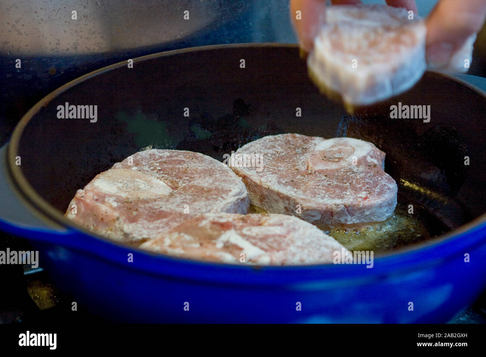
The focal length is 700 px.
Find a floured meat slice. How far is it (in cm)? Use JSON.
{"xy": [248, 241], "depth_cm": 34.4}
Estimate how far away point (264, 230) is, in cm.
35.3
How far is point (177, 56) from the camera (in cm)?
47.8
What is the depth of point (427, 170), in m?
0.469
